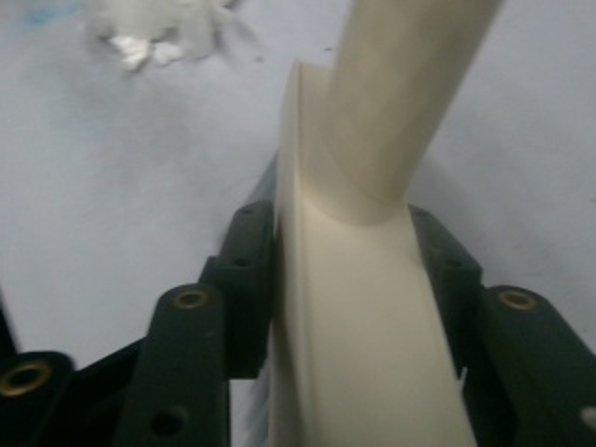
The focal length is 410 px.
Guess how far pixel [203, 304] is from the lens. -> 6.9 cm
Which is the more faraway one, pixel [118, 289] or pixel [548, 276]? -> pixel [118, 289]
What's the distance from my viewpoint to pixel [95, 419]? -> 6.1 cm
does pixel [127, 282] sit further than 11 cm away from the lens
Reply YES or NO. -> YES
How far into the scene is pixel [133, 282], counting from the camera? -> 18.4 cm
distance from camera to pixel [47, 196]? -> 21.1 cm
